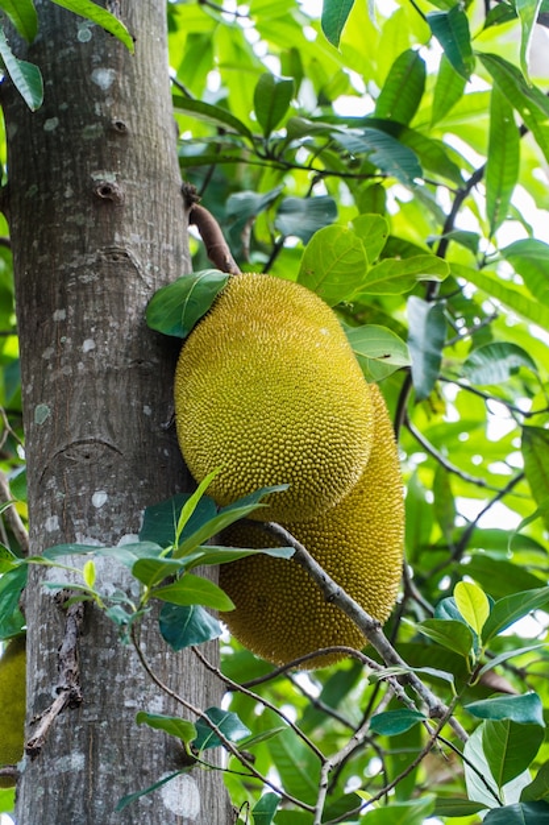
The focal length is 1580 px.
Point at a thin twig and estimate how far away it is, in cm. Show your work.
Position in the image: (366, 625)
Edge pixels: (271, 522), (466, 738)
Size in the image = sqrt((466 - 271)^2 + (738 - 522)^2) = 291 px
Real size ≈ 32.4 cm
Distance from the camera = focal length * real size / size in the image = 1580 * 32.4 / 291 = 175.9 cm
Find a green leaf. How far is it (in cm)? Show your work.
Position in the image: (500, 160)
Edge pixels: (493, 233), (498, 88)
Size in the image = sqrt((498 - 493)^2 + (233 - 88)^2) = 145 px
Real size ≈ 22.7 cm
Distance from the camera = focal length * real size / size in the image = 1580 * 22.7 / 145 = 247.4 cm
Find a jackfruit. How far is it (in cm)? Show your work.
Position in the image: (339, 551)
Edge pixels: (254, 651), (399, 469)
Size in the image = sqrt((399 - 254)^2 + (651 - 469)^2) = 233 px
Real size ≈ 28.0 cm
Distance from the camera = focal length * real size / size in the image = 1580 * 28.0 / 233 = 189.9 cm
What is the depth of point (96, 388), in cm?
181.1
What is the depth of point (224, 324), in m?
1.874
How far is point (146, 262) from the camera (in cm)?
192.0
